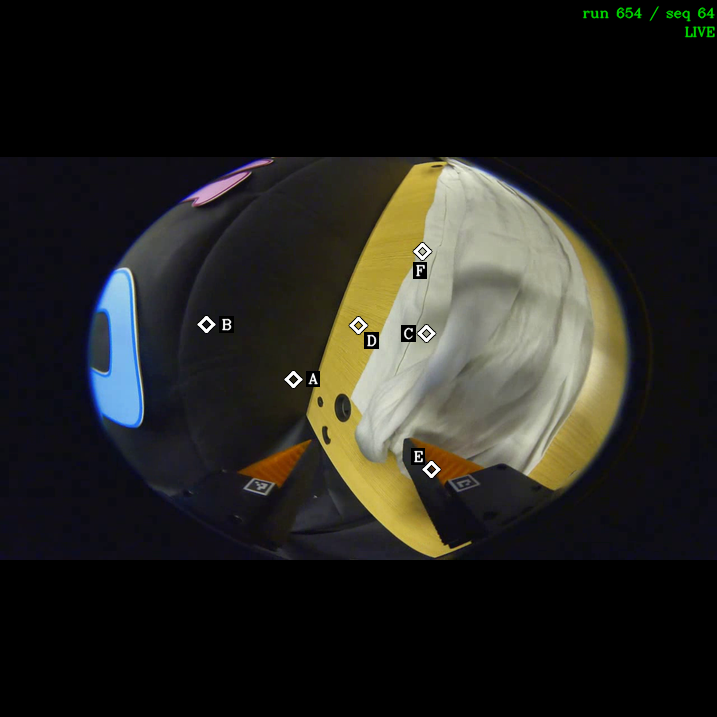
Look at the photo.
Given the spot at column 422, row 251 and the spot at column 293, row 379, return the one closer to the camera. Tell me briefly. The spot at column 422, row 251, by the look of it.
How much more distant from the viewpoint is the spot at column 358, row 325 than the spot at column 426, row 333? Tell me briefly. Just about 11.5 cm.
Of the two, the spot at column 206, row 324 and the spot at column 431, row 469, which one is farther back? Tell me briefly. The spot at column 206, row 324 is deeper.
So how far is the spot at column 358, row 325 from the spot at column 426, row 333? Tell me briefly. About 14.0 cm apart.
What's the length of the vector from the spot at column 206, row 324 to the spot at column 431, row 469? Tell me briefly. Around 30.3 cm.
